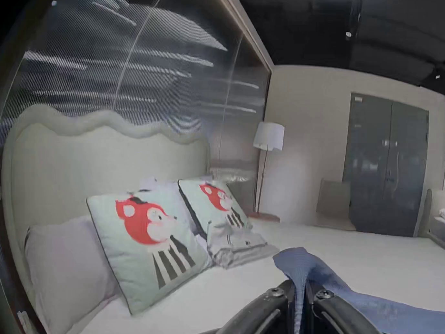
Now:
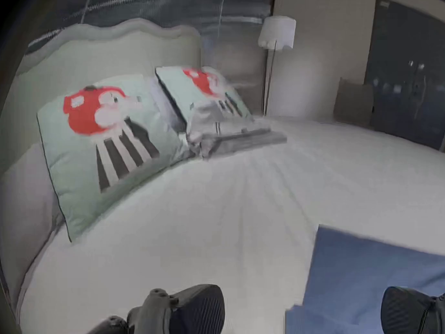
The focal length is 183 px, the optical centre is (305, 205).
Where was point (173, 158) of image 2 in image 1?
[203, 267]
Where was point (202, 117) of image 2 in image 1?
[218, 232]
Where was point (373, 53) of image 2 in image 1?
[350, 147]
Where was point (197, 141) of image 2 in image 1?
[217, 254]
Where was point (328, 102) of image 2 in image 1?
[312, 196]
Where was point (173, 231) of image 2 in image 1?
[220, 320]
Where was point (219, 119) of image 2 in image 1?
[229, 233]
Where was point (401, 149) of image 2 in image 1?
[368, 247]
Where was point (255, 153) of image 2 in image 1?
[259, 265]
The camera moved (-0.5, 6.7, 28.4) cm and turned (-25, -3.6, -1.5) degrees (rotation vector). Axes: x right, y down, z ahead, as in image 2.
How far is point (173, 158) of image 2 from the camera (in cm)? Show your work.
Same point in image 1: (203, 267)
Lens distortion: too large to triangulate
Depth by eye ~ 40.2 cm
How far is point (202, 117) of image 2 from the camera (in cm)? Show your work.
Same point in image 1: (218, 232)
Lens distortion: too large to triangulate
Depth by eye ~ 53.0 cm
